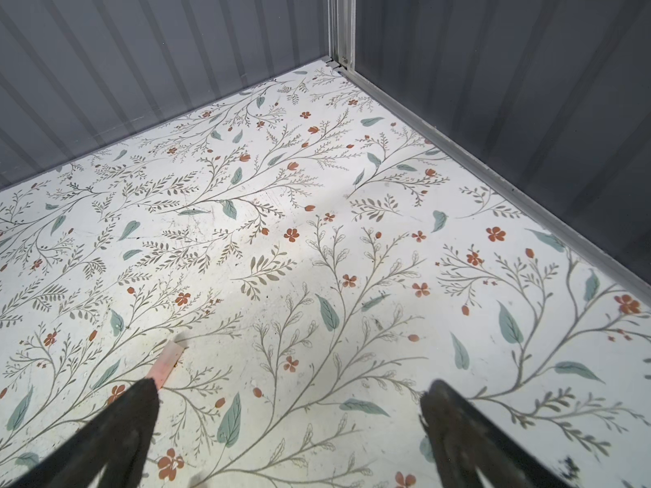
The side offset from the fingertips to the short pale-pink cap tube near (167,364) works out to ten centimetres left.
